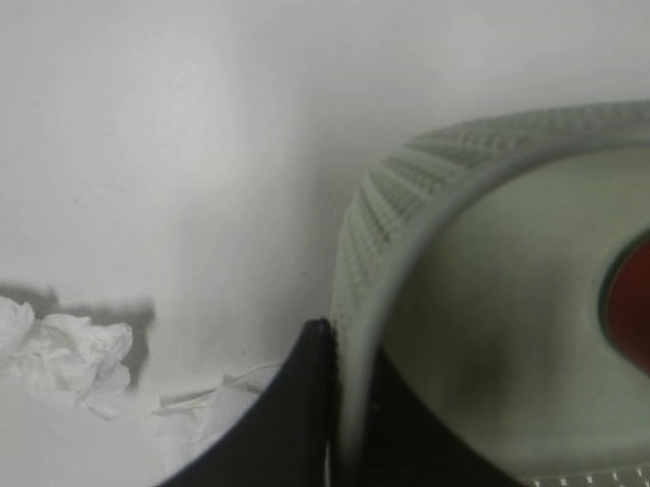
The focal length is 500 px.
Camera distance of the spot at pixel (334, 97) in m?

0.211

The spot at pixel (591, 217) or the spot at pixel (391, 21), farther from camera?

spot at pixel (391, 21)

Which is at less depth: the spot at pixel (497, 394) or the spot at pixel (102, 293)?

spot at pixel (497, 394)

what is distance between the spot at pixel (251, 166) and the spot at pixel (531, 205)
(Unit: m)

0.112

Tell which is farther away: the spot at pixel (251, 166) or the spot at pixel (531, 205).

spot at pixel (251, 166)

Between the spot at pixel (334, 97) and the spot at pixel (591, 217), what's the distance in m?

0.108

